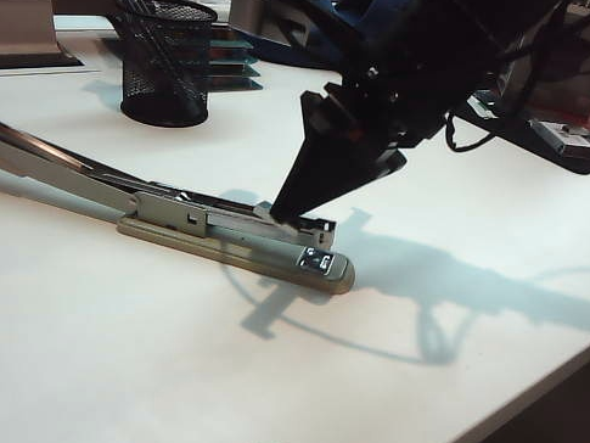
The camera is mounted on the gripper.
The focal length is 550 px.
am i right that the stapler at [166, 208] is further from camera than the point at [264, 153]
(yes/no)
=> No.
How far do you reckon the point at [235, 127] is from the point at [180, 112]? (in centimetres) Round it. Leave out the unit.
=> 5
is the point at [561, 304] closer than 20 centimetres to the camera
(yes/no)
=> No.
